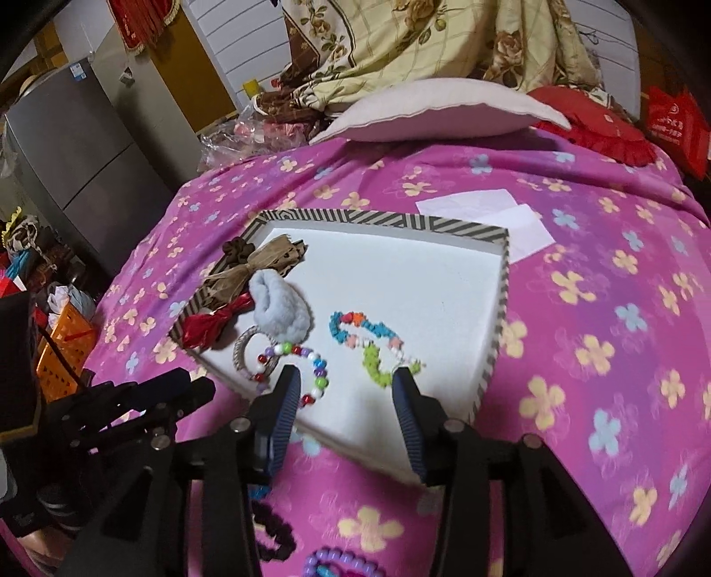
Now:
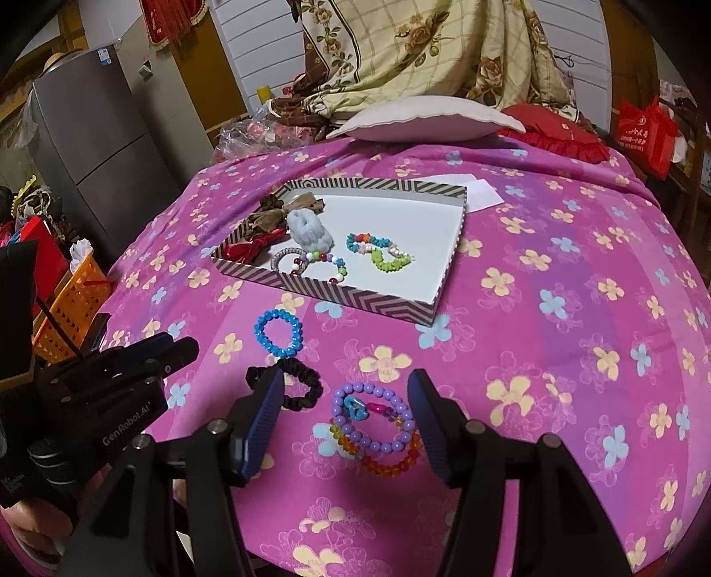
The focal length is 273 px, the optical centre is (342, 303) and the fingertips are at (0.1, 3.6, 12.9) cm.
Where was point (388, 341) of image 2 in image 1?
[375, 501]
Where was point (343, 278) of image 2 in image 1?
[322, 393]
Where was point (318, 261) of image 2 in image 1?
[291, 356]
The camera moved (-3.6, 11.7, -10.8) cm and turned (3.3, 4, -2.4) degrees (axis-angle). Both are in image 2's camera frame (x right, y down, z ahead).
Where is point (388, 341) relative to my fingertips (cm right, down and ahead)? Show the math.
Match in image 1: (375, 501)
Lens distortion: too large to triangulate
Depth by eye ~ 25.9 cm
Right of the camera = (x - centre x) * depth / focal length = (388 - 342) * 25.9 / 273 = 4.4 cm
Down from the camera = (y - centre y) * depth / focal length = (341 - 303) * 25.9 / 273 = 3.6 cm
Offset = (right, down, depth) - fingertips = (4.4, 3.6, 25.9) - (0.1, 3.6, 12.9) = (4.3, 0.0, 13.0) cm
Between the fingers? no
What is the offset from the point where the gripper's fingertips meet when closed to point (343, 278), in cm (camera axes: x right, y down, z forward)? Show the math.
Match in image 1: (322, 393)
Lens distortion: small
Without the rotation = (322, 393) rotated by (-3.3, -4, 2.4) degrees = (298, 410)
Disparity in y = 410 - 278 = 132 px
Pixels from centre = 410 - 303 = 107 px
Depth = (focal length * move down - pixels from centre * move ahead) / disparity = (273 * 11.7 - 107 * (-10.8)) / 132 = (3194.1 - (-1155.6)) / 132 = 4349.7 / 132 = 33.0 cm
Right of the camera ~ 0.0 cm
Down from the camera ~ -3.2 cm
Offset = (right, down, depth) - fingertips = (0.0, -3.2, 33.0) - (0.1, 3.6, 12.9) = (-0.1, -6.8, 20.1) cm
Between the fingers? no
